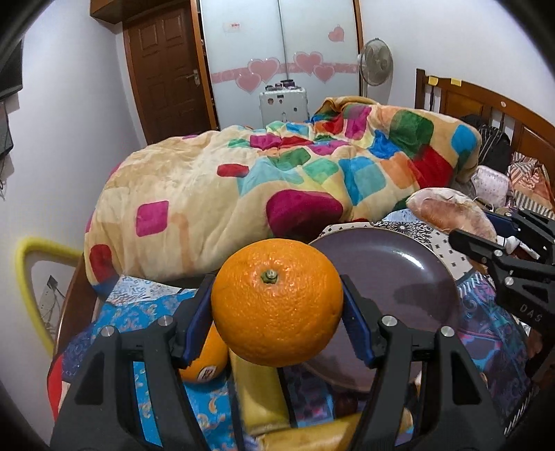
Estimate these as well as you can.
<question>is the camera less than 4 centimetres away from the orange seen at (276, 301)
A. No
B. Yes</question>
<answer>A</answer>
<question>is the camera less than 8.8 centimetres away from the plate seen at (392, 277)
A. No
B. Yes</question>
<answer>A</answer>
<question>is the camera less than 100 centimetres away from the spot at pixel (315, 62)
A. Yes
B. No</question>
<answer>B</answer>
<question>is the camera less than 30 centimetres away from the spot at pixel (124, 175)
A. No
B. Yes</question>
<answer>A</answer>
